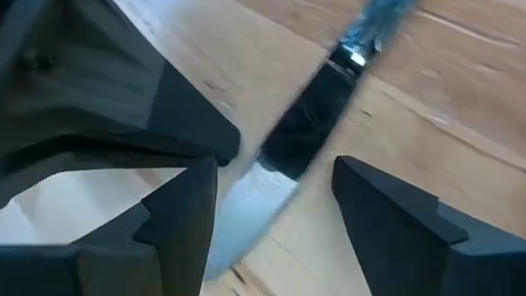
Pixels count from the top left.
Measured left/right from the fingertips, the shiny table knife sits 0.6 cm to the left.
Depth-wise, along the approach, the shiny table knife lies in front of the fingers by 0.7 cm.
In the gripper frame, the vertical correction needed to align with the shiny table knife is 1.1 cm down.
